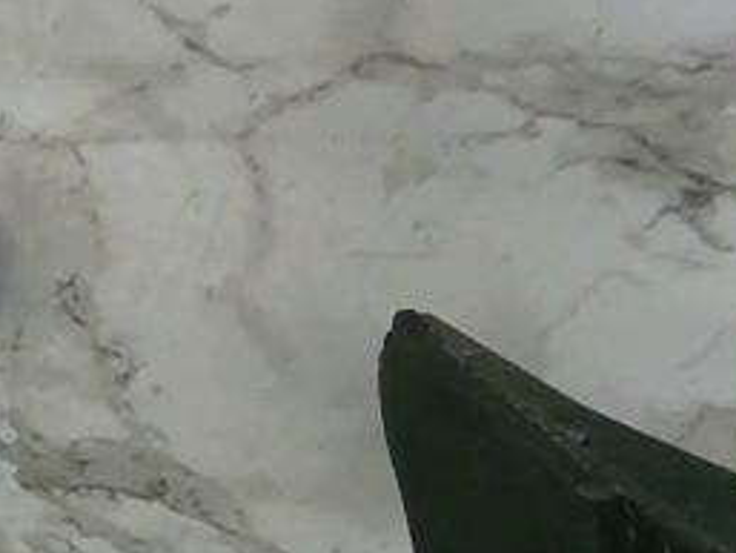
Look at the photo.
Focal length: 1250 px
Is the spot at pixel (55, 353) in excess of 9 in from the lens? Yes.
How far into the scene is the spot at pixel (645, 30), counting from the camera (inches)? 10 in.
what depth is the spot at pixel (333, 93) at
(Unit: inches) 11 in.
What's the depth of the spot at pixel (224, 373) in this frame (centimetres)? 29 cm.
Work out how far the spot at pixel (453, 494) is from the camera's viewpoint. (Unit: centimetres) 13 cm.
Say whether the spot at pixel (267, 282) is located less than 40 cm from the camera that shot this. Yes.
